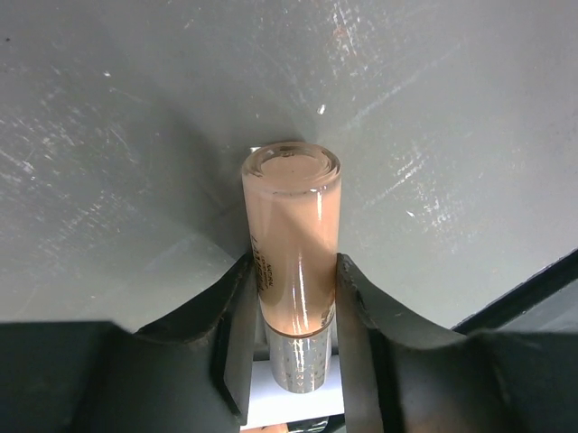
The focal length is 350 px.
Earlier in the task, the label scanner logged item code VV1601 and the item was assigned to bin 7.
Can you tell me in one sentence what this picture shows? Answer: My dark gripper fingers are around a clear, peach-filled bottle over a scuffed grey surface.
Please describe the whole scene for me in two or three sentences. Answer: A shiny, clear-walled container with peach-coloured contents sits between my two dark gripper fingers. Behind it is a grey surface covered in small scuffs and pale specks. A dark edge runs across the lower right, and something white shows at the bottom.
Is it the case that the peach tube at (291, 225) is closer to the camera than point (256, 412)? Answer yes or no. Answer: yes
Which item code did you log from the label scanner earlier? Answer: VV1601
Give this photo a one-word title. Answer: Grasp
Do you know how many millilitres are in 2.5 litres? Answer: 2,500 millilitres
